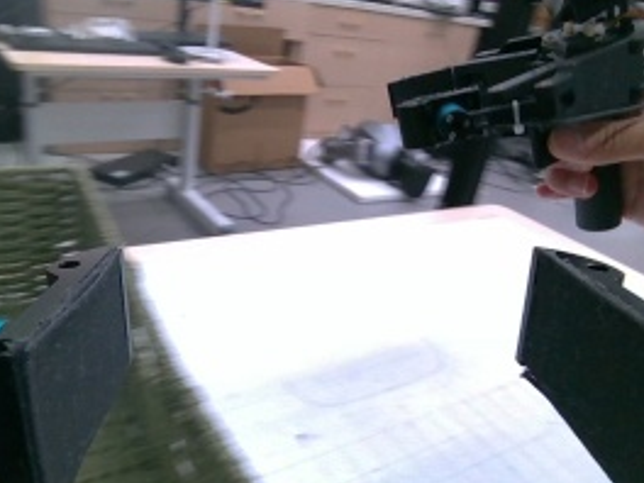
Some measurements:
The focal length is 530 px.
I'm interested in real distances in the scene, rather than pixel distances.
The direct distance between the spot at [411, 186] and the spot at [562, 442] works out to 229.8 centimetres.
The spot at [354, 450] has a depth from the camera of 34.7 centimetres.
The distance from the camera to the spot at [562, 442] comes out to 39.1 centimetres.
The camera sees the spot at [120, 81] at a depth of 240.0 centimetres.
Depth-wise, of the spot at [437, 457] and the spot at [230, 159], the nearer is the spot at [437, 457].
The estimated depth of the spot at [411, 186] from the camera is 263.8 centimetres.
